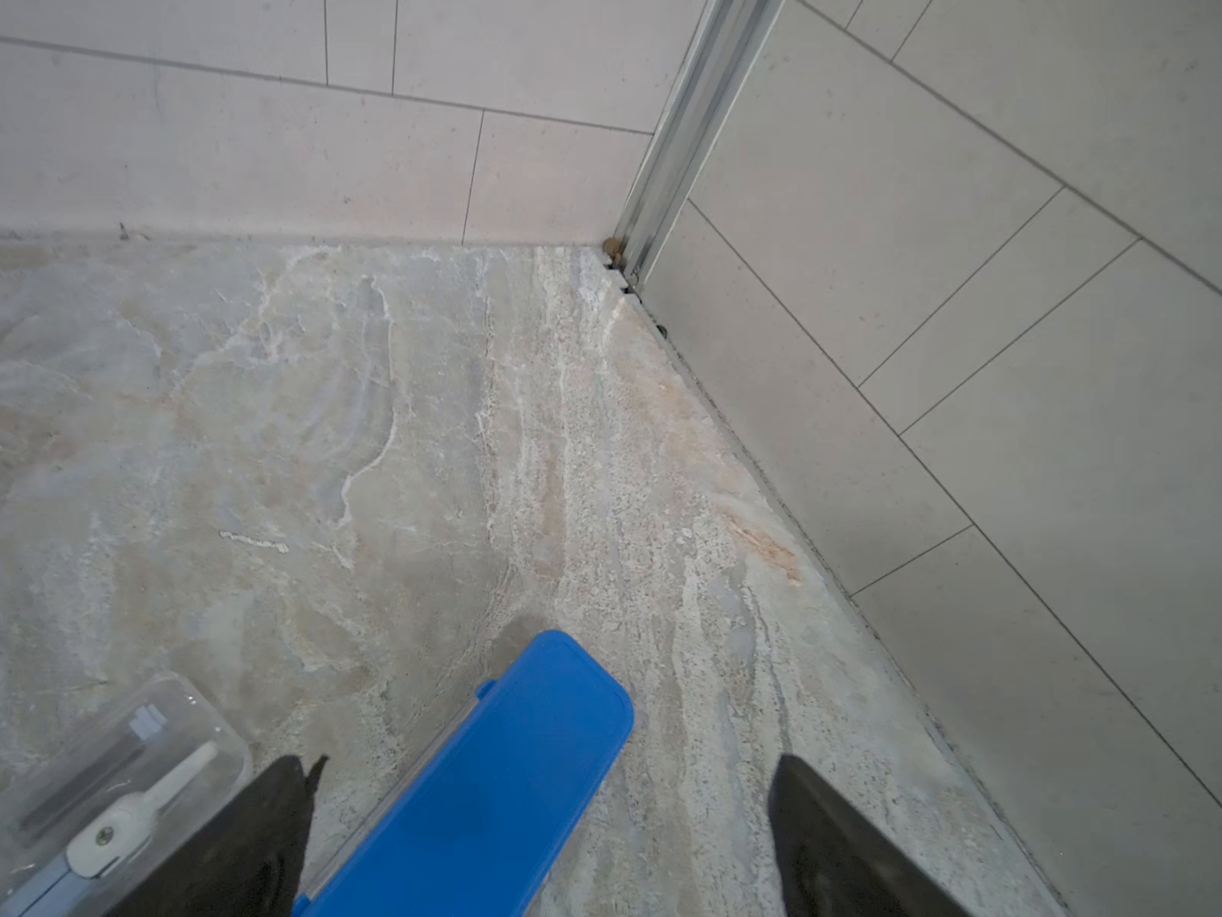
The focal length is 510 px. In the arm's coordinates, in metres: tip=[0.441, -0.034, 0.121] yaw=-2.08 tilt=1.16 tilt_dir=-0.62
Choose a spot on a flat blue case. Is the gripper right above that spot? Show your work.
Flat blue case: pixel (493, 786)
Where the gripper would land: (465, 835)
Error right in the picture ≈ 0.008 m
Error up in the picture ≈ 0.014 m
Picture right, in the arm's axes = (cos(yaw), sin(yaw)) = (cos(-2.08), sin(-2.08)) = (-0.487, -0.873)
Picture up, in the arm's axes = (-sin(yaw), cos(yaw)) = (0.873, -0.487)
Move = error right × picture right + error up × picture up = 0.008 × (-0.487, -0.873) + 0.014 × (0.873, -0.487) = (0.008, -0.014) m
Target = tip + move = (0.441, -0.034) + (0.008, -0.014) = (0.449, -0.048) m
Distance to move = √(0.008² + (-0.014)²) = 0.016 m
Lined up (within 0.02 m)? 0.016 < 0.02, so yes
